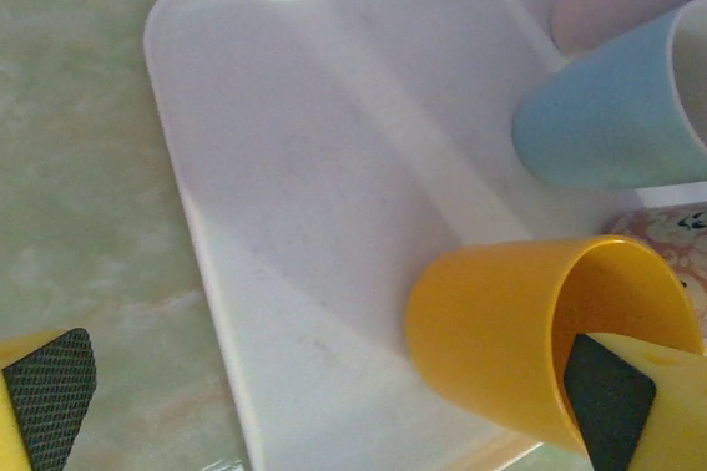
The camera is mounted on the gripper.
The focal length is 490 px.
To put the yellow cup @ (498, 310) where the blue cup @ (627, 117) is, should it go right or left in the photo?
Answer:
right
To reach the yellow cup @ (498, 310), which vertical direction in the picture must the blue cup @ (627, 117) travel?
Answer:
down
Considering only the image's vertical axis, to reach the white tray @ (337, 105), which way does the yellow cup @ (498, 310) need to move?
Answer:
up
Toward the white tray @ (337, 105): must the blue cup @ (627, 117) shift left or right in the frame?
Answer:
left
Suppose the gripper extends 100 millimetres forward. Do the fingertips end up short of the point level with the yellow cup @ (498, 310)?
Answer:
no
